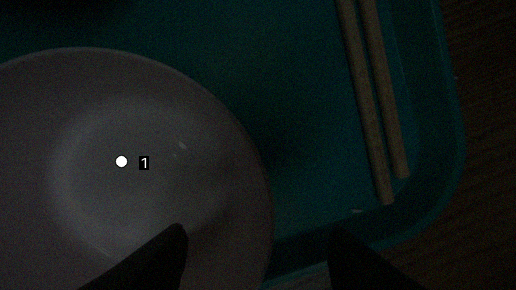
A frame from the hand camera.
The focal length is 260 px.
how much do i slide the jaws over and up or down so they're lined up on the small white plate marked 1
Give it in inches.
Left 2.7 inches / up 0.3 inches
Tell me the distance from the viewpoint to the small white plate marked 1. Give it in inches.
5.2 inches
